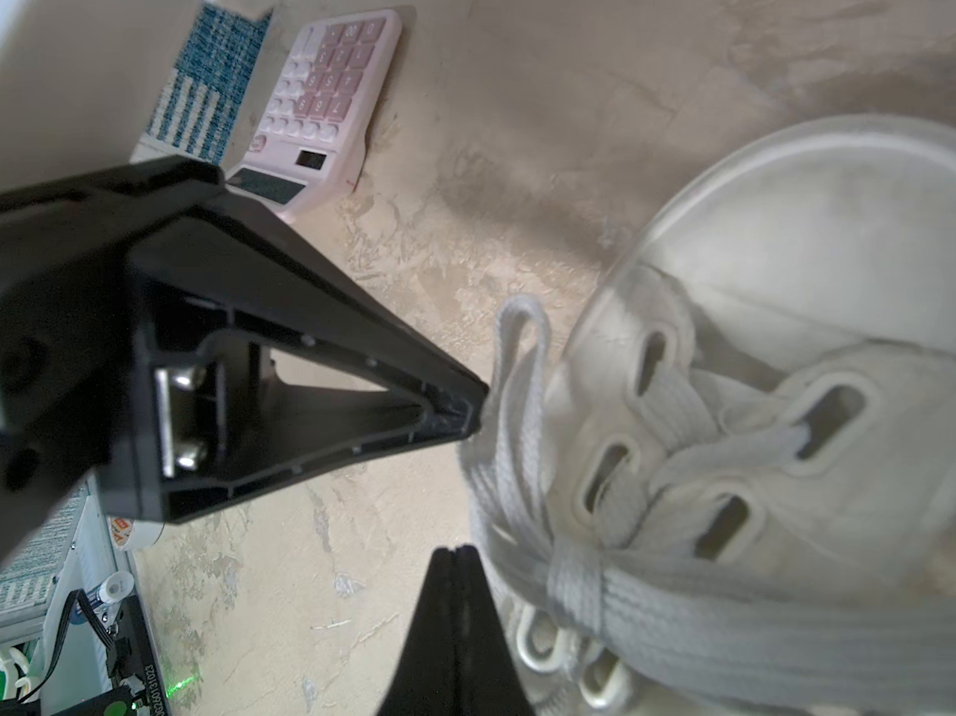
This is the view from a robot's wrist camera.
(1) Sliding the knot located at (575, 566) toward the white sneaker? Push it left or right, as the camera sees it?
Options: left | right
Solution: right
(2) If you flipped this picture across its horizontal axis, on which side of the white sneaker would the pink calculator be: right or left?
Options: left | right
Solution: left
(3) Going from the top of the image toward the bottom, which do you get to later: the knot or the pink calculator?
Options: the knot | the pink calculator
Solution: the knot
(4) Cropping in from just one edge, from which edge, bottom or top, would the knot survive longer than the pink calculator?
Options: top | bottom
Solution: top
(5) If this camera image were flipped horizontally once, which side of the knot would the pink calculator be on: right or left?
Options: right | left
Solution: right
